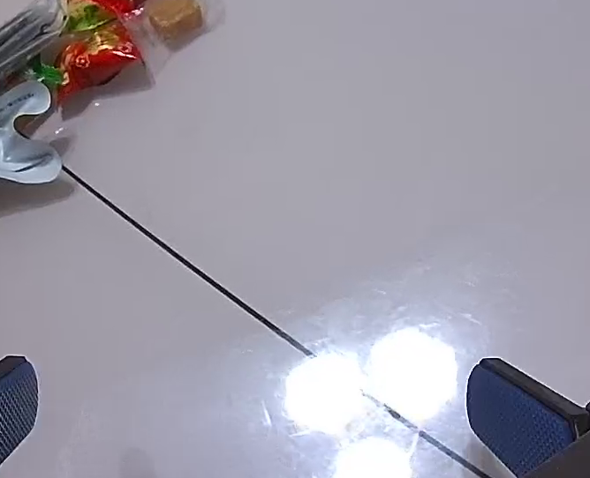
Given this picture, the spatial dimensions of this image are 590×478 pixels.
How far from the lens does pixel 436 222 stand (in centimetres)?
22.3

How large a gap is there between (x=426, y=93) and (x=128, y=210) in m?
0.124

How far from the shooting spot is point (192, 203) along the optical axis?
9.66 inches

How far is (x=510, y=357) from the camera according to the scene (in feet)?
0.645

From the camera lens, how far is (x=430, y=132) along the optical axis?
0.240 metres

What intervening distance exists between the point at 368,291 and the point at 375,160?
51mm

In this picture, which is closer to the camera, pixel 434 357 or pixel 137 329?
pixel 434 357

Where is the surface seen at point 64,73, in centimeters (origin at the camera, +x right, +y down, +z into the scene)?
(-10.1, -7.3, 27.2)

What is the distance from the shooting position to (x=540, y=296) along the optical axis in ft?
0.667

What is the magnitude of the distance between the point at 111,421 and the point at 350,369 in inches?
3.21

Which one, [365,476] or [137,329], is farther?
[137,329]

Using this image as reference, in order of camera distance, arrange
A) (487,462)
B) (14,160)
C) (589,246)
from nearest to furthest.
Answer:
(487,462) < (589,246) < (14,160)

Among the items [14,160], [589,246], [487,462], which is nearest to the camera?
[487,462]

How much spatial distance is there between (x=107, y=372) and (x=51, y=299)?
0.040 metres

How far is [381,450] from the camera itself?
0.192 metres

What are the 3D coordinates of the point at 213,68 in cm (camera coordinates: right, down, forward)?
(-3.5, -7.3, 27.6)

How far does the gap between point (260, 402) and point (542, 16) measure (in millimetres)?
194

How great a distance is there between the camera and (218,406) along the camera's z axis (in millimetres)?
208

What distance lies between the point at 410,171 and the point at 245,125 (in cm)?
6.9

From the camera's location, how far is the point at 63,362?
224 millimetres

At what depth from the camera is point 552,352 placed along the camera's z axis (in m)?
0.195

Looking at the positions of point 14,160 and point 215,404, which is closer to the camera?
point 215,404

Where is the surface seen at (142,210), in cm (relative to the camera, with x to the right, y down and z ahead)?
(-5.8, -1.1, 24.8)
